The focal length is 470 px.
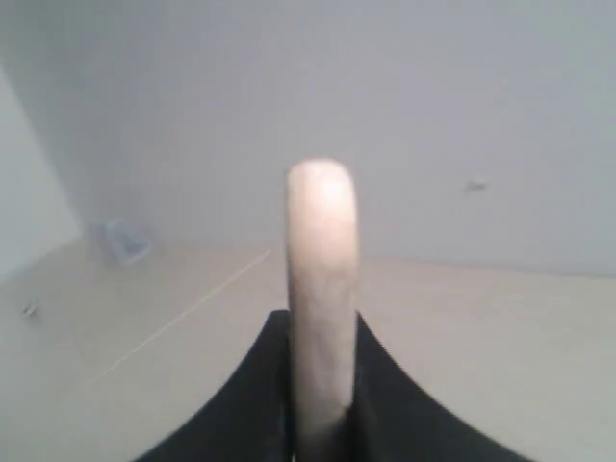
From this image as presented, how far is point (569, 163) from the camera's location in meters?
0.520

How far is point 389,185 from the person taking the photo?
722 mm

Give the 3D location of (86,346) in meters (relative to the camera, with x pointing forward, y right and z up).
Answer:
(0.902, -0.415, -0.254)

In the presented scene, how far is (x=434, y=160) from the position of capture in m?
0.644

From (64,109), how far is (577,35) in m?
1.070

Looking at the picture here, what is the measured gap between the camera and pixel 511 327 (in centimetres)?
53.5

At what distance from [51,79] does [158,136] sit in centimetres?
32.2

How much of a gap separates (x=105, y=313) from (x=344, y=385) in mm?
1053

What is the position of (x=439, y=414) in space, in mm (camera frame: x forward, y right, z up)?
(72, 20, -31)

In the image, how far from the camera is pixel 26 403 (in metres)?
0.803

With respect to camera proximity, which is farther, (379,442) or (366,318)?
(366,318)

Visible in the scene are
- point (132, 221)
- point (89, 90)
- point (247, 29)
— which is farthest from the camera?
point (132, 221)

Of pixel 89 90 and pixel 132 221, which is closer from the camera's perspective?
pixel 89 90

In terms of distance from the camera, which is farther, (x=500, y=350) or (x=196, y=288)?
(x=196, y=288)

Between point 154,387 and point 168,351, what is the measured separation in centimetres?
8.7

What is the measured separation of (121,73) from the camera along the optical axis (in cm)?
95.9

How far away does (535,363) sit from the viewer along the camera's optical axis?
1.561 ft

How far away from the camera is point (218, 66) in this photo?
81.6 cm

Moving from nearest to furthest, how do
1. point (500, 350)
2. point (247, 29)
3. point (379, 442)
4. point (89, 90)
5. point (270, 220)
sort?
point (379, 442) < point (500, 350) < point (247, 29) < point (270, 220) < point (89, 90)

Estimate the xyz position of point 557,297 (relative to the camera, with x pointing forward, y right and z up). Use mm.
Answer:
(551, 289, -98)

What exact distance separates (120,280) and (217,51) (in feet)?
2.088

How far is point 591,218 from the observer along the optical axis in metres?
0.533

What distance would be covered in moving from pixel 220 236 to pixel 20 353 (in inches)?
18.14
